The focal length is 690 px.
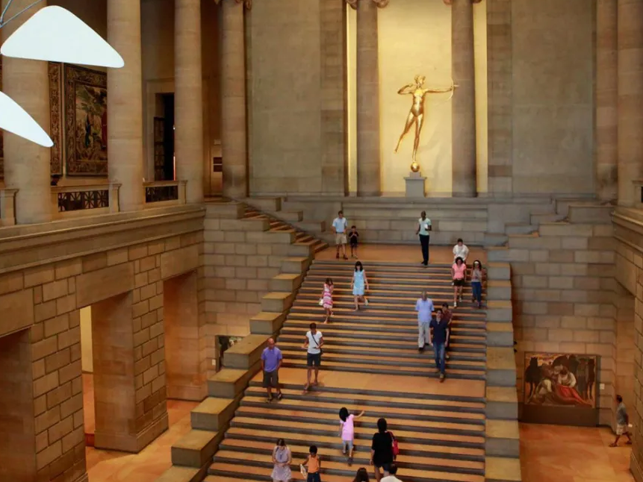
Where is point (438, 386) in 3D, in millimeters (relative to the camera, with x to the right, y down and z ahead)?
(2497, 3123, 14781)

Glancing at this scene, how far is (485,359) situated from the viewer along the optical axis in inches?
609

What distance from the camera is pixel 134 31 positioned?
17060 millimetres

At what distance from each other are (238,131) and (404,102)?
21.5ft

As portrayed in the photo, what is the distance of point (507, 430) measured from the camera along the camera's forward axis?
1290 centimetres

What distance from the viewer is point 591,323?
18025 mm

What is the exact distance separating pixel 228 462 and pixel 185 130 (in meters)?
10.4

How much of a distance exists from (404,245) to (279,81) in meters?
7.83

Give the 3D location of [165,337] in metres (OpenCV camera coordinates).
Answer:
(-4.57, 2.83, 20.49)

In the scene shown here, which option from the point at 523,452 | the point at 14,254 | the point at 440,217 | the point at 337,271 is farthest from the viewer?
the point at 440,217

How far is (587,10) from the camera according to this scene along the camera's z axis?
2287 centimetres

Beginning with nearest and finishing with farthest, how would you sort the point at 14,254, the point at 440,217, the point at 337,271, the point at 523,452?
the point at 14,254, the point at 523,452, the point at 337,271, the point at 440,217

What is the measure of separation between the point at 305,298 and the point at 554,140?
1098 centimetres

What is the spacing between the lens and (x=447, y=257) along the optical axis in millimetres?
20493

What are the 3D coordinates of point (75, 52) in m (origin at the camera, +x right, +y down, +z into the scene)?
(-2.12, -1.63, 6.01)

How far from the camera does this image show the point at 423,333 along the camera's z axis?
15.9 meters

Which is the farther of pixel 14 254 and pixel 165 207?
pixel 165 207

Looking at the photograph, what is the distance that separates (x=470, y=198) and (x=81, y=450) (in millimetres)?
14744

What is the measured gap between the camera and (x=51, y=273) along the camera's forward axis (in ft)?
45.7

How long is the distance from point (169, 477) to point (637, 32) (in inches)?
612

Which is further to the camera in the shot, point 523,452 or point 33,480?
point 523,452

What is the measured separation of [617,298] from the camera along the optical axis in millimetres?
17598
